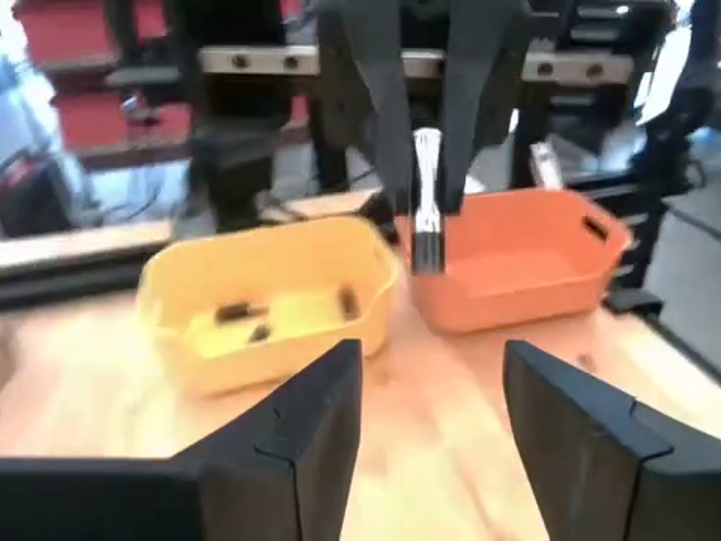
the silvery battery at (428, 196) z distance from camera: 15 cm.
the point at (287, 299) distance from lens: 51 cm.
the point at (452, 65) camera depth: 17 cm.
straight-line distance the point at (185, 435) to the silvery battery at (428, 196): 32 cm.
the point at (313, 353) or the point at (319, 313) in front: The point at (313, 353).
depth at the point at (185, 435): 38 cm.
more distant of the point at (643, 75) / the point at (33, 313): The point at (33, 313).
